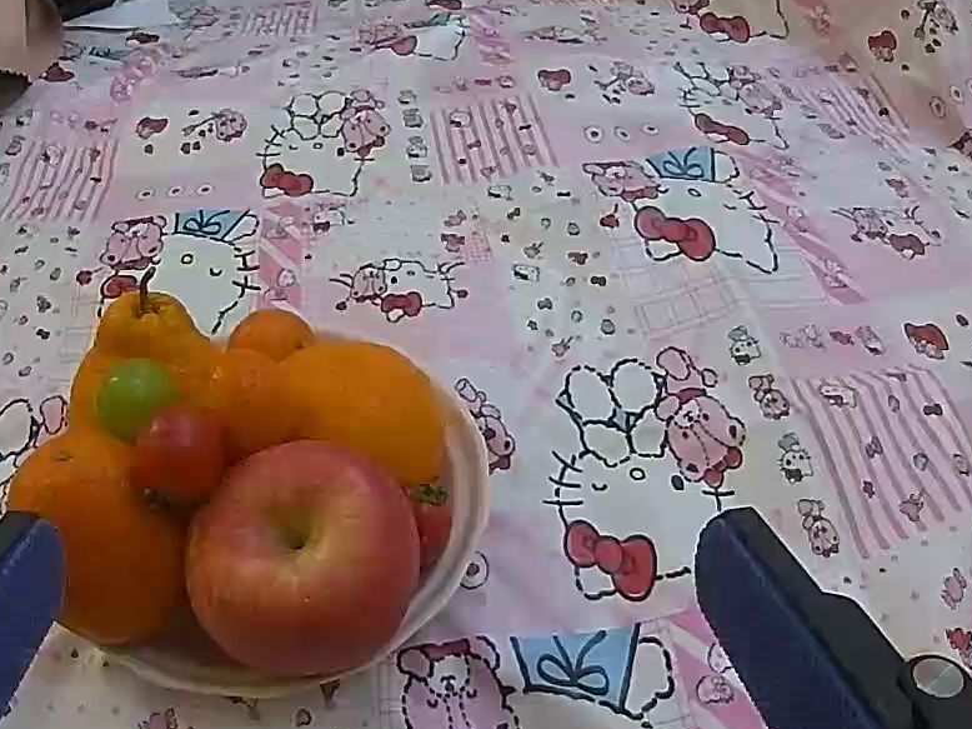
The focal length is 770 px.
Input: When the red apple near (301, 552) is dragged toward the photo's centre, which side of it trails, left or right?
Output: left
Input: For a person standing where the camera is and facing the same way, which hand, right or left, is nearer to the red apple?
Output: left
